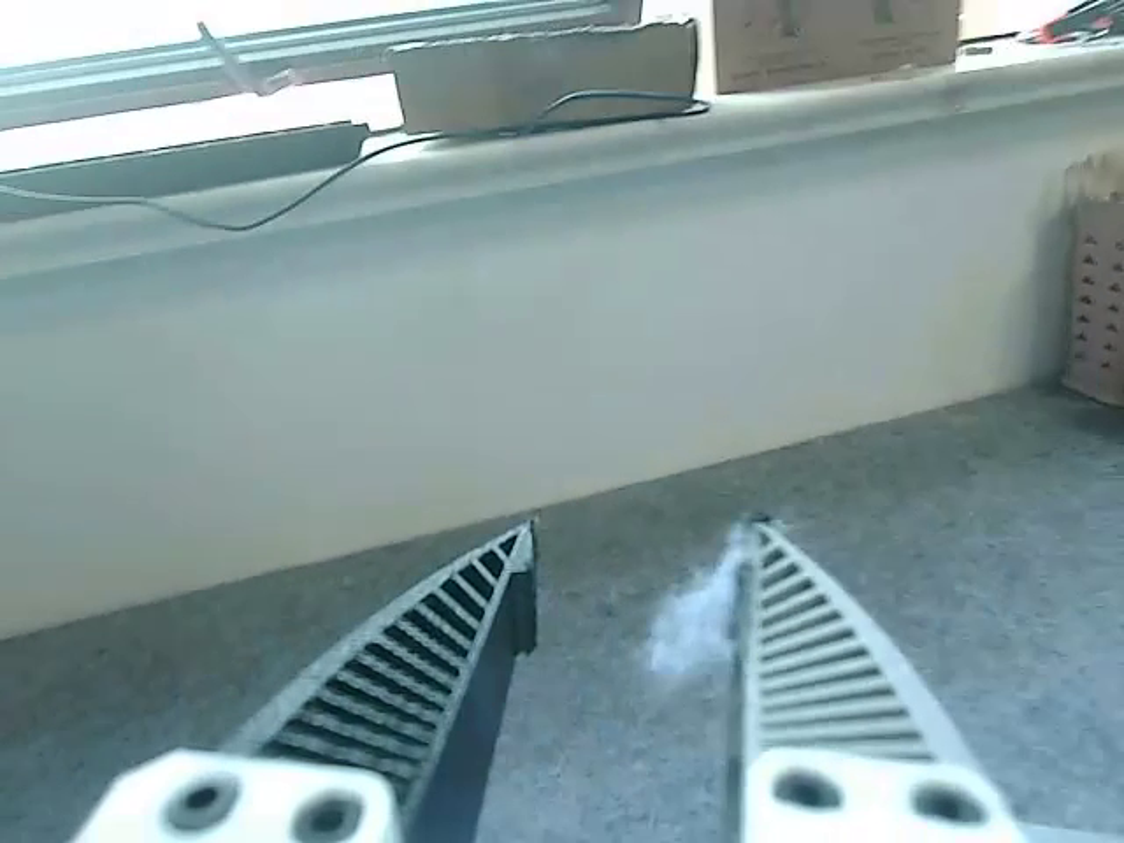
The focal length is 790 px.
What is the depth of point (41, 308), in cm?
46.0
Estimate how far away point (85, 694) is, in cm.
45.2
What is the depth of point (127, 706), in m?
0.437
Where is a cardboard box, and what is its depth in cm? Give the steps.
Position in the image: (1098, 283)
Edges: (1093, 158), (1093, 399)
Size in pixels = 399 - 158 = 241 px
Actual size ≈ 17.4 cm
Distance = focal length * actual size / size in pixels = 790 * 17.4 / 241 = 57.0 cm
